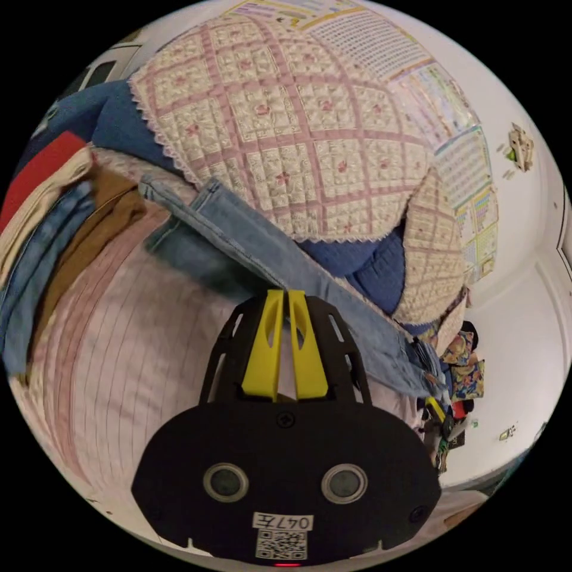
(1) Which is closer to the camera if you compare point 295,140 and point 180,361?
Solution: From the camera's viewpoint, the closer of point 295,140 and point 180,361 is point 180,361.
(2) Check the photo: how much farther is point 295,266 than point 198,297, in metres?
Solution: From the camera, point 295,266 is more distant than point 198,297 by 0.205 metres.
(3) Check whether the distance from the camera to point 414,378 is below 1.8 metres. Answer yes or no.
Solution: yes
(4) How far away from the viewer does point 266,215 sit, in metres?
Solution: The camera is separated from point 266,215 by 0.420 metres.
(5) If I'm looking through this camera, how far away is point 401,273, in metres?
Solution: The photo places point 401,273 at a depth of 0.667 metres.
